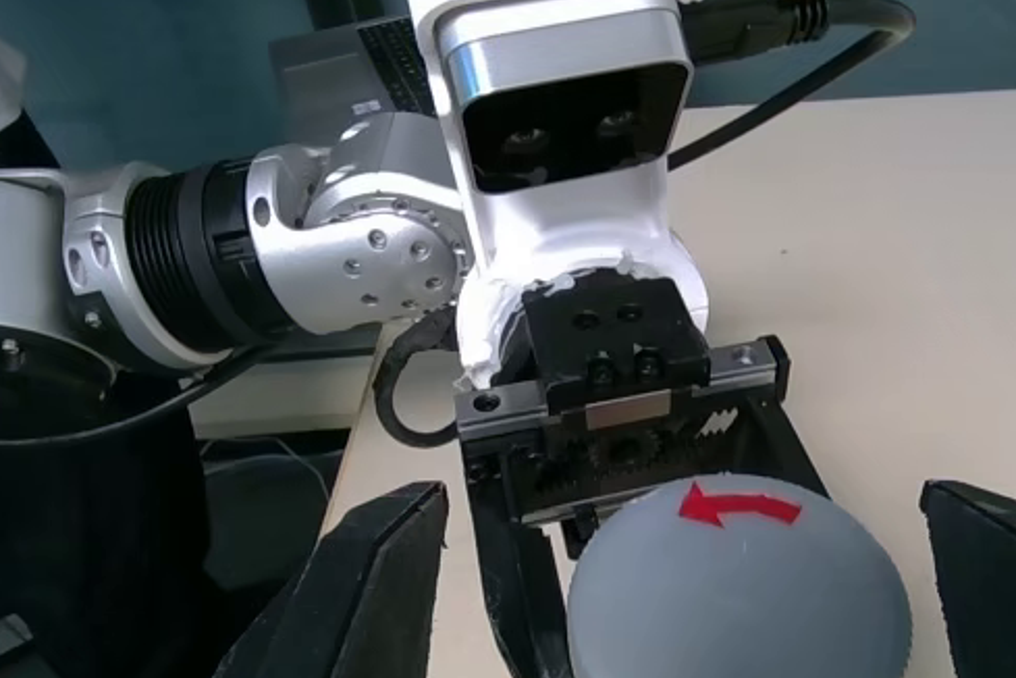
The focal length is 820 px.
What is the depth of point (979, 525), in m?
0.11
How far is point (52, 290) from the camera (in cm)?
25.8
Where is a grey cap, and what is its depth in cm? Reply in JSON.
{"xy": [742, 614], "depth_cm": 11.1}
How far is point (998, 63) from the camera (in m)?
1.03
